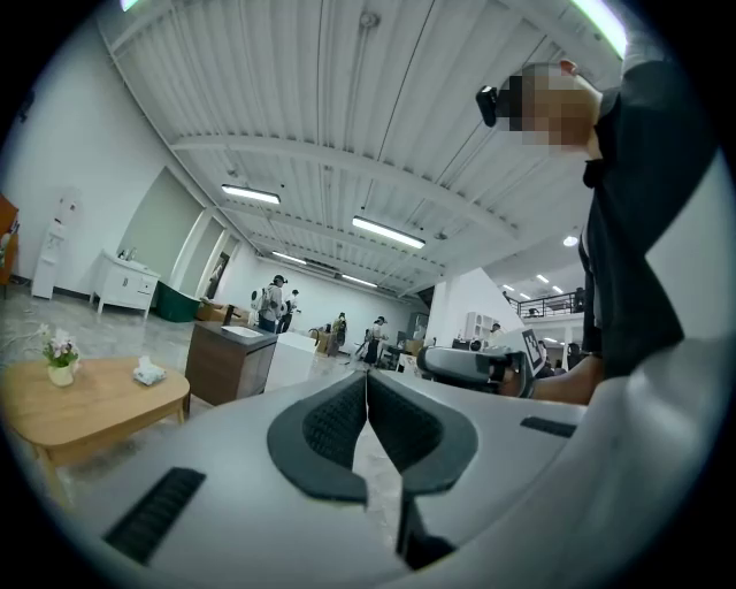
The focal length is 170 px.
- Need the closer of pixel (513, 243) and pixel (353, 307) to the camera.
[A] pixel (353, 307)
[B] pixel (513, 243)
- [B]
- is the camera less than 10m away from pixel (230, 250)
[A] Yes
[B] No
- [A]
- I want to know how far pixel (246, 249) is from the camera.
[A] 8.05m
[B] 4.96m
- [B]
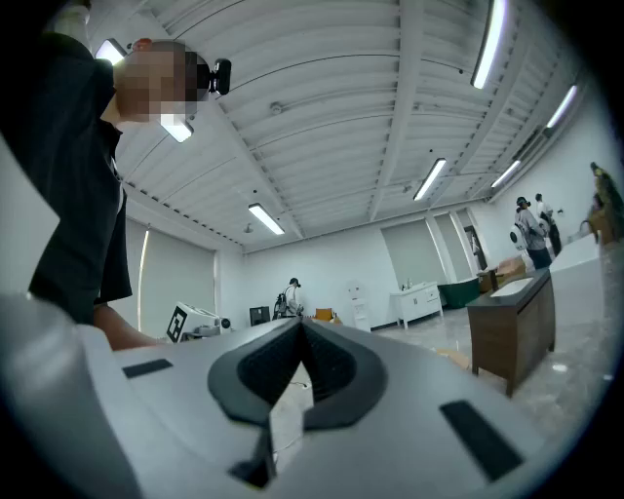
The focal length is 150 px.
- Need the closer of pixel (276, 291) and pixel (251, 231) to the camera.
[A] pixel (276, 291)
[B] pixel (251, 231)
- [B]
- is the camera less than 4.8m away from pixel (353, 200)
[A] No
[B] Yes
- [B]
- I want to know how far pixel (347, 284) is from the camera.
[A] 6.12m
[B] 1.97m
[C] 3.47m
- [C]
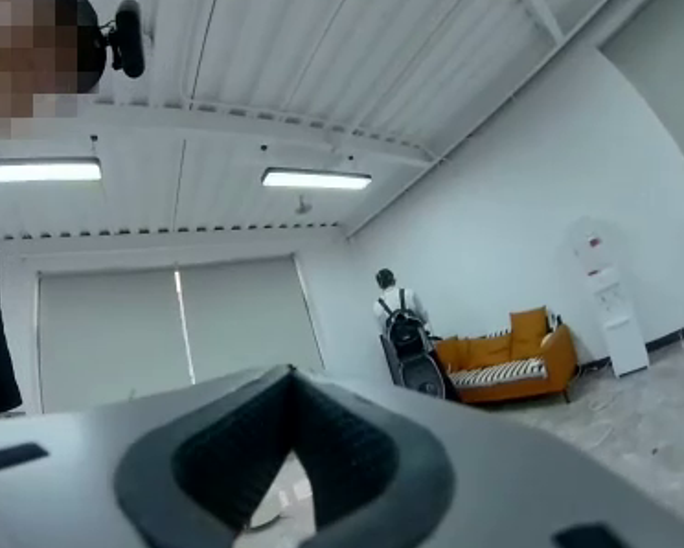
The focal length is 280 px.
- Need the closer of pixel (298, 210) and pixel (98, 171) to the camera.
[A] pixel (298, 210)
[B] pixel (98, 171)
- [B]
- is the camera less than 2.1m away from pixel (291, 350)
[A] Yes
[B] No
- [B]
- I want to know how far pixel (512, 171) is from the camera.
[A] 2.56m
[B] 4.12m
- [A]
